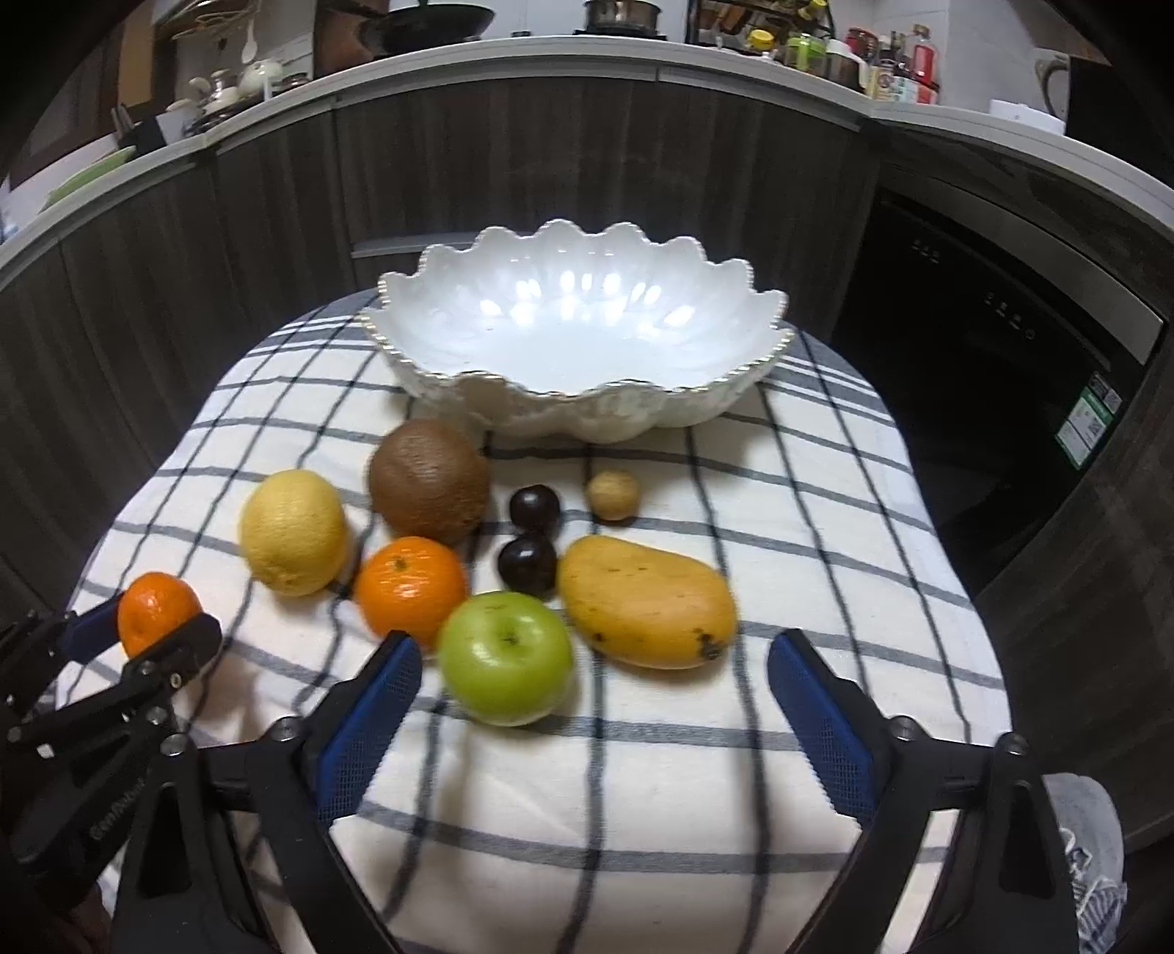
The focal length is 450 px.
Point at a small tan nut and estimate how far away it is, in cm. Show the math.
Pixel: (613, 495)
Endpoints: (585, 497), (640, 497)
Span in the image = 640 - 585 = 55 px
Physical span ≈ 2.7 cm
Depth = focal length · physical span / span in the image = 450 · 2.7 / 55 = 22.1 cm
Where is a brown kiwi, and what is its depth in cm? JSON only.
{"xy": [430, 481], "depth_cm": 18.3}
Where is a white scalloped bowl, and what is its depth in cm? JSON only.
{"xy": [587, 400], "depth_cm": 19.2}
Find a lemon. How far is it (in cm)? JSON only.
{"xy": [293, 531], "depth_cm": 15.6}
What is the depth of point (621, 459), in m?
0.26
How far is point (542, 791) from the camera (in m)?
0.14
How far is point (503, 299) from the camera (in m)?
0.36
